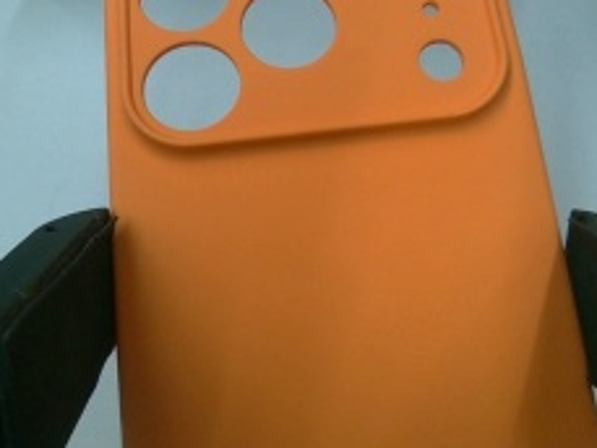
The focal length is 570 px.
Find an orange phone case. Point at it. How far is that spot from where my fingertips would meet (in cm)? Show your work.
Where the fingertips would meet: at (325, 246), depth ≈ 11.4 cm
Orange phone case: at (355, 384), depth ≈ 8.1 cm
Forward = object depth - fingertip depth = 8.1 - 11.4 = -3.3 cm
Right of the fingertips ≈ 0.2 cm
Down from the fingertips ≈ 1.8 cm
Total distance = √(forward² + right² + down²) = √((-3.3)² + 0.2² + 1.8²) = 3.8 cm
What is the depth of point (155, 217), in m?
0.088
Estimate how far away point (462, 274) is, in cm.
8.4
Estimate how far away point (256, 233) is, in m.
0.086
